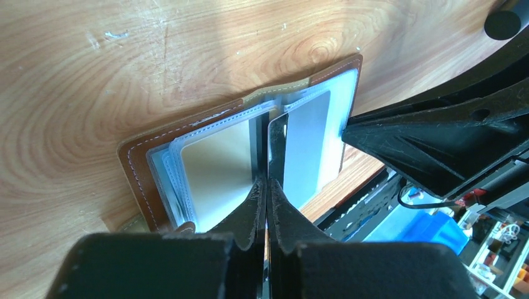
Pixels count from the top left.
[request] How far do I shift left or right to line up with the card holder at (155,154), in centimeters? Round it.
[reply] 5 centimeters to the left
